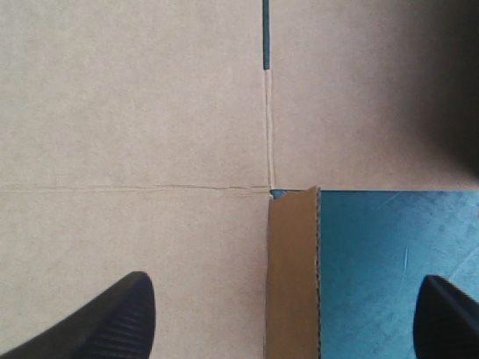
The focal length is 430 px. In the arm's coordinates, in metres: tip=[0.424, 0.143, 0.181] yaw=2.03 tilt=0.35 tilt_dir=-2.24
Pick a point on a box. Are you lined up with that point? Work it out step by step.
Box: pixel (151, 135)
Going straight down, the gripper lands at: (297, 275)
Offset right in the picture ~ -0.087 m
Offset up in the picture ~ 0.054 m
Picture right, in the arm's axes = (cos(yaw), sin(yaw)) = (cos(2.03), sin(2.03)) = (-0.443, 0.896)
Picture up, in the arm's axes = (-sin(yaw), cos(yaw)) = (-0.896, -0.443)
Move = offset right * picture right + offset up * picture up = -0.087 * (-0.443, 0.896) + 0.054 * (-0.896, -0.443) = (-0.010, -0.102) m
Target = tip + move = (0.424, 0.143) + (-0.010, -0.102) = (0.414, 0.041) m
Length of the move = sqrt((-0.010)**2 + (-0.102)**2) = 0.102 m
Lined up (within 0.02 m)? 0.102 >= 0.02, so no
